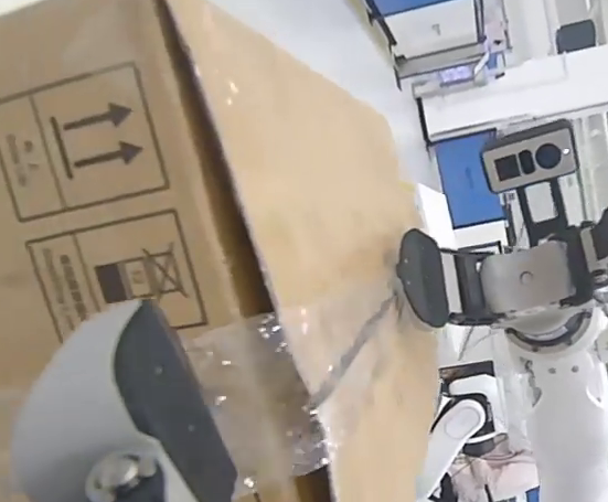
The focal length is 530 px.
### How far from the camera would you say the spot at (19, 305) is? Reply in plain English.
The camera sees the spot at (19, 305) at a depth of 171 mm.

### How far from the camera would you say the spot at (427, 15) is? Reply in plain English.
The camera sees the spot at (427, 15) at a depth of 5088 mm.

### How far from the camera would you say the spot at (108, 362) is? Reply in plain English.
The camera sees the spot at (108, 362) at a depth of 94 mm.

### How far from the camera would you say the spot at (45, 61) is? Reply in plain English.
The camera sees the spot at (45, 61) at a depth of 157 mm.

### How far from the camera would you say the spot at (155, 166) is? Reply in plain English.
The camera sees the spot at (155, 166) at a depth of 152 mm.

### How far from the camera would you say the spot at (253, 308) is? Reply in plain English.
The camera sees the spot at (253, 308) at a depth of 157 mm.

